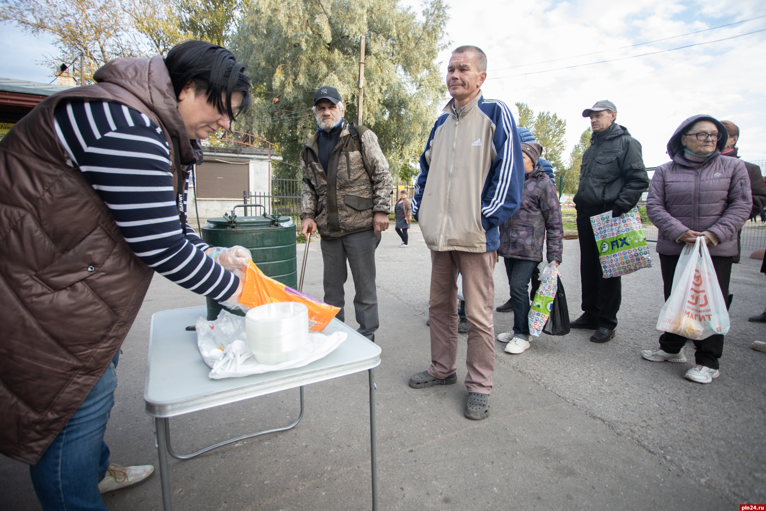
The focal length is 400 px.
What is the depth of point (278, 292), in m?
1.415
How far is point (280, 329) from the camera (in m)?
1.195
